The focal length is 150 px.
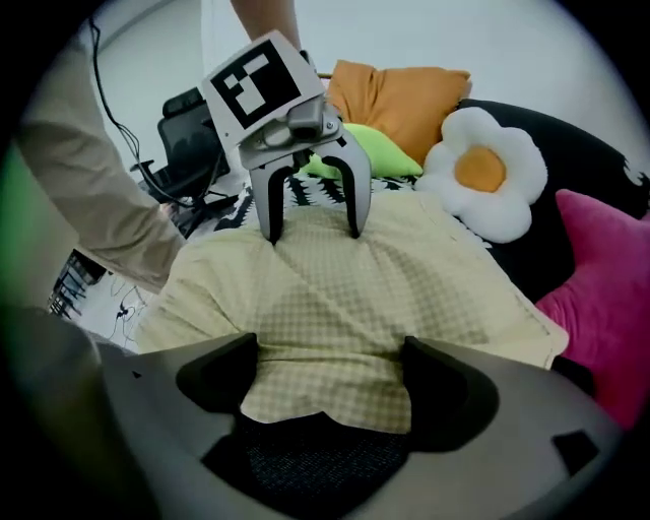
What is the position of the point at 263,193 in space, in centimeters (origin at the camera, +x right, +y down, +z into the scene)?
(-6.8, -7.2, 15.0)

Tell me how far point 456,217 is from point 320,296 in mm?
285

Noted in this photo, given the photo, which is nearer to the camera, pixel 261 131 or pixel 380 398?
pixel 380 398

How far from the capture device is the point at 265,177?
14.3cm

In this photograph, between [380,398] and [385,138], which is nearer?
[380,398]

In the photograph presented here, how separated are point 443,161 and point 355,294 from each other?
1.326 feet

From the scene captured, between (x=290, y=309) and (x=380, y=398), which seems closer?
(x=380, y=398)

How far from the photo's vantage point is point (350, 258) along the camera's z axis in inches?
5.77

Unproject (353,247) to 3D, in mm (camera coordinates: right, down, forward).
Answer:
(29, -14, 160)

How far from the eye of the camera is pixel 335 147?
0.13 metres

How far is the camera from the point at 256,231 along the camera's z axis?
19.3cm

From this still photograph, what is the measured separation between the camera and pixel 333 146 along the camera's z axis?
0.13 m

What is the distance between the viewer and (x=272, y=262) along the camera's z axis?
0.430 feet

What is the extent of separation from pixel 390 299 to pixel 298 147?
16.5 cm

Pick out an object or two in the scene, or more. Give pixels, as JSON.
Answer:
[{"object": "black chair", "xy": [188, 143]}]

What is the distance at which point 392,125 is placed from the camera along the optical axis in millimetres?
342

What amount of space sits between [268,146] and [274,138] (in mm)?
11

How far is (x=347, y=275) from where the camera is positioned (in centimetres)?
13.0
